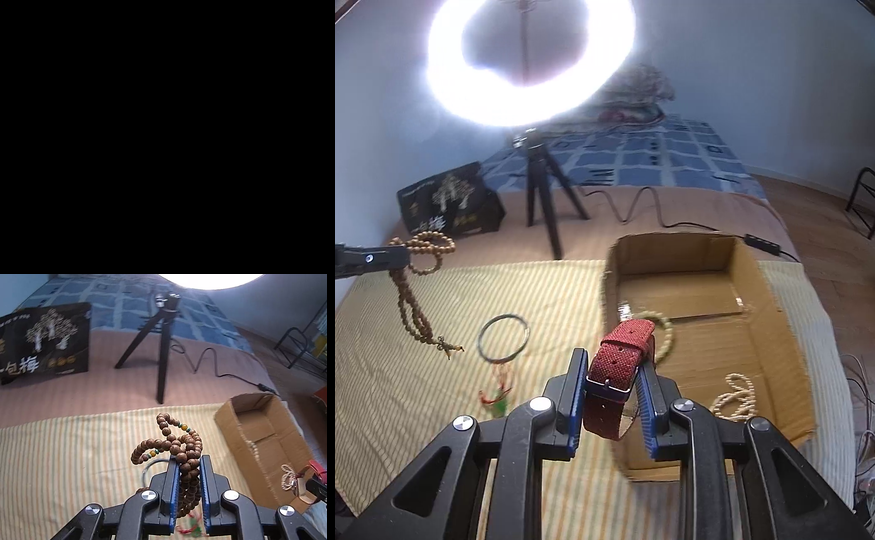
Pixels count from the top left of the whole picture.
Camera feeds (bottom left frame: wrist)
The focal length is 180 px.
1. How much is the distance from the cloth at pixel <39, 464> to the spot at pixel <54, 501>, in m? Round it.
The distance is about 0.06 m.
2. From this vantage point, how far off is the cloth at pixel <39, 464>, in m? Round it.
That's 0.22 m.
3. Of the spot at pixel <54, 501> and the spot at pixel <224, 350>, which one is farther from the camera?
The spot at pixel <224, 350>, I'd say.
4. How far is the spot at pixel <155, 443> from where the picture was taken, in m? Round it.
0.12 m, roughly.
